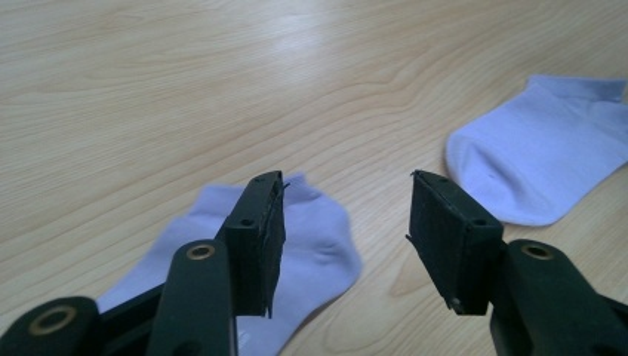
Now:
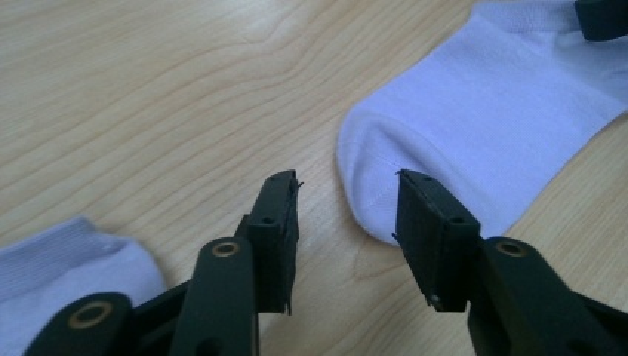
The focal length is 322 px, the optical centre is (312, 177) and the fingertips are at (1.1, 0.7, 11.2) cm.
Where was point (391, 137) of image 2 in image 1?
[481, 153]
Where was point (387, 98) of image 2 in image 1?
[474, 129]
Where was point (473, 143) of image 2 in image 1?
[533, 164]
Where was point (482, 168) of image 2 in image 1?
[540, 180]
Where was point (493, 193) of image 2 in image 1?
[549, 196]
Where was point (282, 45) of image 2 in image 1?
[400, 87]
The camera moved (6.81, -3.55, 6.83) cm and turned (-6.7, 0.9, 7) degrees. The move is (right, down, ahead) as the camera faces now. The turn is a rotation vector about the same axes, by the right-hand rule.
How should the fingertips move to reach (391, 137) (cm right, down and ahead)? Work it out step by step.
Match in image 1: (481, 153)
Lens distortion: small
Without the rotation = (481, 153) rotated by (6.7, -0.9, -7) degrees = (471, 95)
Shift in x = 471 - 391 = 80 px
Pixels from centre = 471 - 312 = 159 px
Depth = (focal length × move right - pixels from centre × move ahead) / shift = (322 × 6.81 - 159 × 6.83) / 80 = (2192.82 - 1085.97) / 80 = 1106.85 / 80 = 13.8 cm
Right of the camera = (x - centre x) × depth / focal length = (391 - 312) × 13.8 / 322 = 3.4 cm
Down from the camera = (y - centre y) × depth / focal length = (137 - 177) × 13.8 / 322 = -1.7 cm
From the fingertips = (right, down, depth) - fingertips = (3.4, -1.7, 13.8) - (1.1, 0.7, 11.2) = (2.3, -2.4, 2.6) cm
Is that point where the fingertips would close? no
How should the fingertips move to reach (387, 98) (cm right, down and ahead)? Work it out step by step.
Match in image 1: (474, 129)
Lens distortion: small
Without the rotation = (474, 129) rotated by (6.7, -0.9, -7) degrees = (463, 71)
Shift in x = 463 - 387 = 76 px
Pixels from centre = 463 - 312 = 151 px
Depth = (focal length × move right - pixels from centre × move ahead) / shift = (322 × 6.81 - 151 × 6.83) / 76 = (2192.82 - 1031.33) / 76 = 1161.49 / 76 = 15.3 cm
Right of the camera = (x - centre x) × depth / focal length = (387 - 312) × 15.3 / 322 = 3.6 cm
Down from the camera = (y - centre y) × depth / focal length = (98 - 177) × 15.3 / 322 = -3.8 cm
From the fingertips = (right, down, depth) - fingertips = (3.6, -3.8, 15.3) - (1.1, 0.7, 11.2) = (2.5, -4.5, 4.1) cm
Is that point where the fingertips would close? no
